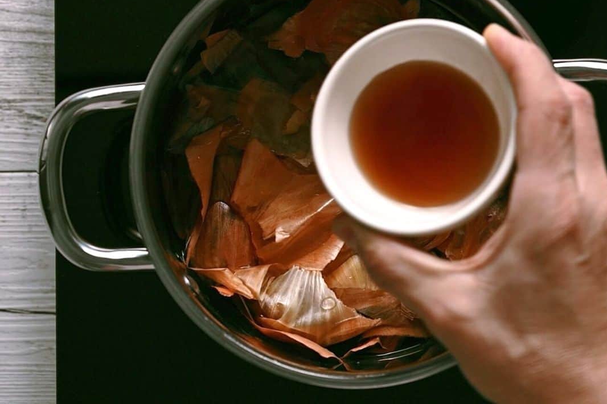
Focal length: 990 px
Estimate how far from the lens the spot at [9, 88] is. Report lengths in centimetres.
54.7 cm.
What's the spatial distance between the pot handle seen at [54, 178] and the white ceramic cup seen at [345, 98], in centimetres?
13.2 cm.
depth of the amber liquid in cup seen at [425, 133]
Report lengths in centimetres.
43.2 cm.
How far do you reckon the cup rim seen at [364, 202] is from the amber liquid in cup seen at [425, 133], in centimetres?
5.4 cm.
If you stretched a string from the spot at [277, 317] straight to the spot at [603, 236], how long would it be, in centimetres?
15.9 cm.
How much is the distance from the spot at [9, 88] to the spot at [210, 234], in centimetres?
16.4 cm.
